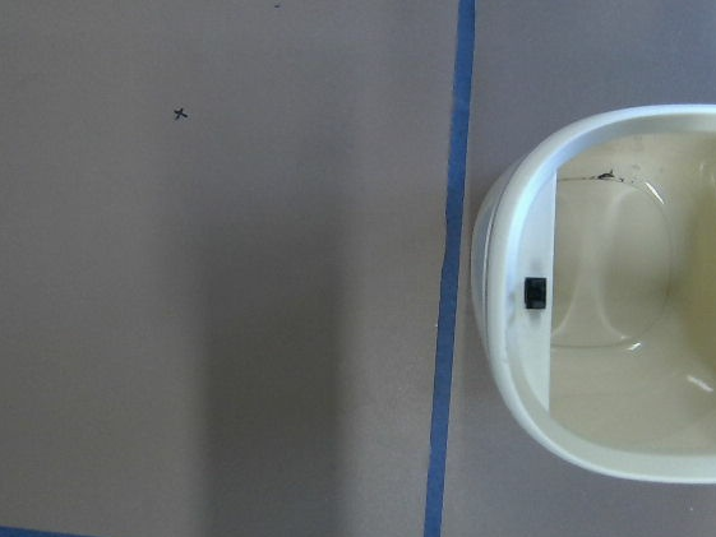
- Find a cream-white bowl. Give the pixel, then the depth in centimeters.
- 622,294, 33.2cm
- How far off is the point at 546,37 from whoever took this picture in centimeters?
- ~32.6cm
